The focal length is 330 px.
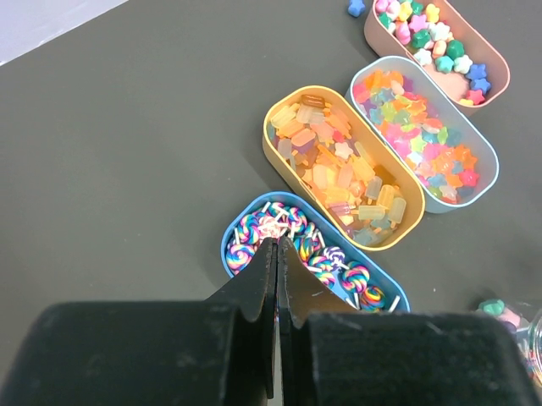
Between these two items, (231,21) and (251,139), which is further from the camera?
(231,21)

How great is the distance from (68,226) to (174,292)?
0.13m

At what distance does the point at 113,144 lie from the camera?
365mm

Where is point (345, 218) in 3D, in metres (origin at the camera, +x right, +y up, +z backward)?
(0.075, -0.016, -0.357)

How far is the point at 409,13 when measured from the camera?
420mm

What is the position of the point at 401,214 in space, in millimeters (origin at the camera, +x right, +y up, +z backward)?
(137, -12, -359)

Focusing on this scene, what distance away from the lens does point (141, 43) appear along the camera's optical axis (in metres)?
0.40

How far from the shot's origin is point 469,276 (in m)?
0.37

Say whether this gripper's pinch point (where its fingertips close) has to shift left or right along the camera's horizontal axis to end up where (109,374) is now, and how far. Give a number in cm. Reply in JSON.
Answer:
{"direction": "left", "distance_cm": 1.6}

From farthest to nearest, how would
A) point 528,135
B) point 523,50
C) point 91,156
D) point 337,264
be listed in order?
1. point 523,50
2. point 528,135
3. point 91,156
4. point 337,264

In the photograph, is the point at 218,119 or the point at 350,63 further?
the point at 350,63

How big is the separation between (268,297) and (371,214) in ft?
0.97

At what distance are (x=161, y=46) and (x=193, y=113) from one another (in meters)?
0.10

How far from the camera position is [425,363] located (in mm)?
30

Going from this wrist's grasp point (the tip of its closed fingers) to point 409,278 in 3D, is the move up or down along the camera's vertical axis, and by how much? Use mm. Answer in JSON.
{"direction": "down", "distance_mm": 63}

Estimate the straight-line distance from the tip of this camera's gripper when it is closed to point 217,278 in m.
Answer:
0.21

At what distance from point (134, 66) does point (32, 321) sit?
0.970ft

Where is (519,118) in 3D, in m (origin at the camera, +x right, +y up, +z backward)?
(0.323, 0.112, -0.433)

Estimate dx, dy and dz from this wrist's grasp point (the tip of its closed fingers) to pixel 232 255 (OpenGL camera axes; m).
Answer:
(-0.042, -0.030, -0.165)

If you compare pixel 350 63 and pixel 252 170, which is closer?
pixel 252 170

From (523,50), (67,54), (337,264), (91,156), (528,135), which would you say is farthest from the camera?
(523,50)

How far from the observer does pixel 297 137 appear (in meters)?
0.36

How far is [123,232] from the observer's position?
0.34 m

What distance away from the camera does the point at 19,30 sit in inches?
14.39

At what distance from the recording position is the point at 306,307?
7.3 cm

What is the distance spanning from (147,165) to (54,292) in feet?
0.51

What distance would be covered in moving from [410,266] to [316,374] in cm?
36.6
